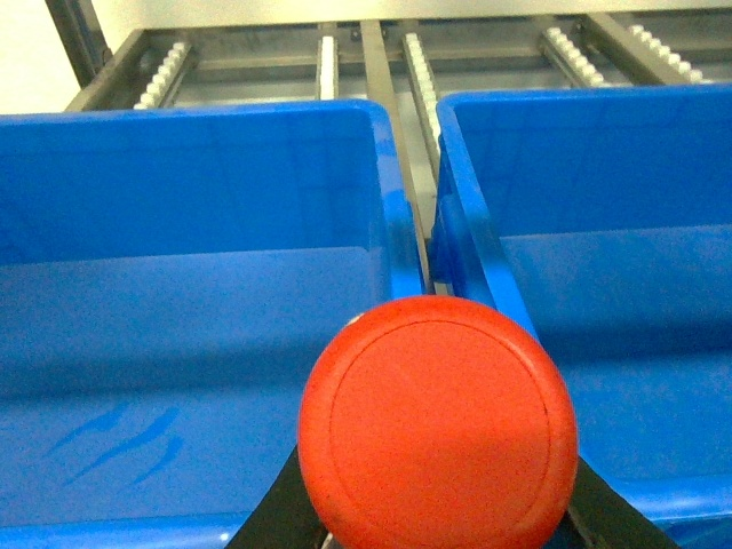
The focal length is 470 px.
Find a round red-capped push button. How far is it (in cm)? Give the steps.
Location: (437, 440)
Edges: (299, 422), (575, 422)
Apparent size = 575 − 299 = 276 px
True size ≈ 3.8 cm
Distance = focal length × true size / apparent size = 470 × 3.8 / 276 = 6.5 cm
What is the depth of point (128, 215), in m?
0.431
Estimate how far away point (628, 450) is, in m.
0.349
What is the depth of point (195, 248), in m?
0.467
